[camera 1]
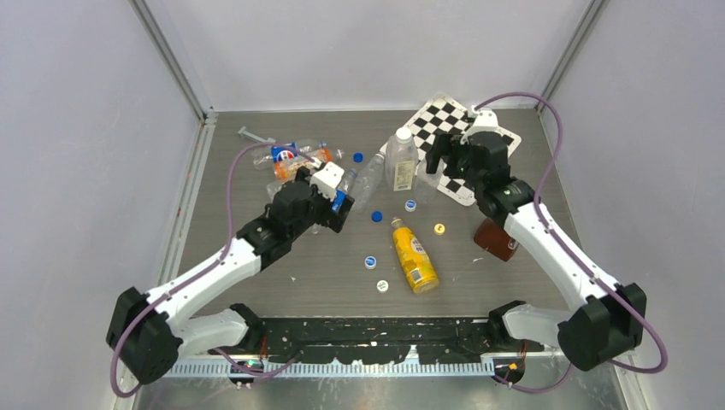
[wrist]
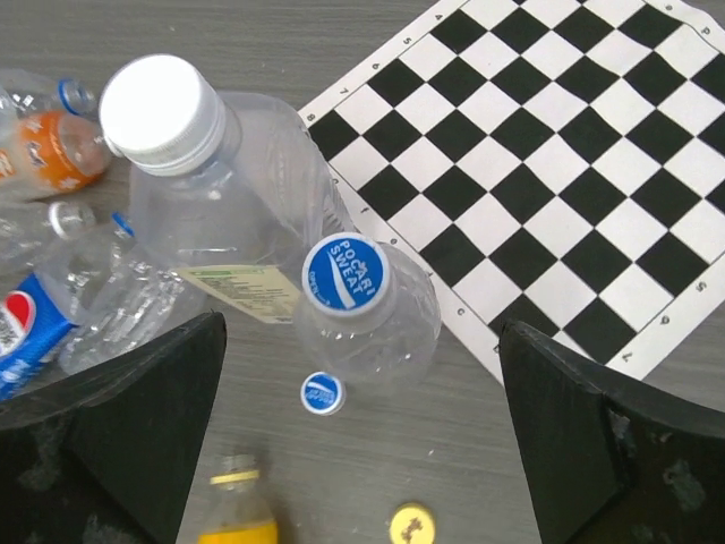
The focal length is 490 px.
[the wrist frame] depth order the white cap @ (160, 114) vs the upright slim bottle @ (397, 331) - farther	the upright slim bottle
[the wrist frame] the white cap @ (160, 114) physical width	39 millimeters
